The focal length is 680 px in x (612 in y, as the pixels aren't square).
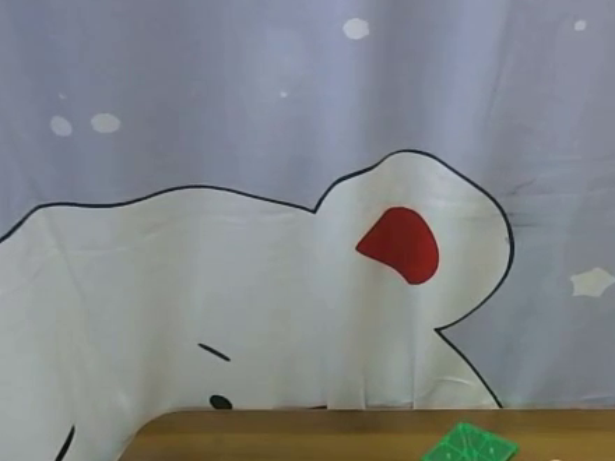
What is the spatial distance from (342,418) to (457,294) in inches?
9.40

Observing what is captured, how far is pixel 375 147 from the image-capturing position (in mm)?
644

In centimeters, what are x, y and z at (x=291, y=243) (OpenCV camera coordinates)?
(-1.4, 1.5, 72.6)

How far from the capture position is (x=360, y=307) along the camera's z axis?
0.744 m

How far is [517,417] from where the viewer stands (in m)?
0.764

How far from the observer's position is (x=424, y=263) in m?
0.683

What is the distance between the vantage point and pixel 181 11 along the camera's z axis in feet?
2.068

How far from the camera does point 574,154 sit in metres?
0.596

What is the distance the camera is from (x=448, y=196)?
25.21 inches

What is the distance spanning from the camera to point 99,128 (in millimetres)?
674

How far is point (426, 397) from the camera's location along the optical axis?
772 millimetres

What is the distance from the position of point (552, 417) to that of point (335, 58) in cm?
50.0

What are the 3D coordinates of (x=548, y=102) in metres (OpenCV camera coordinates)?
(0.207, -0.124, 0.571)

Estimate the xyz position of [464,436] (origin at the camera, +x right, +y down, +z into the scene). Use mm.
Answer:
(169, 250, 725)
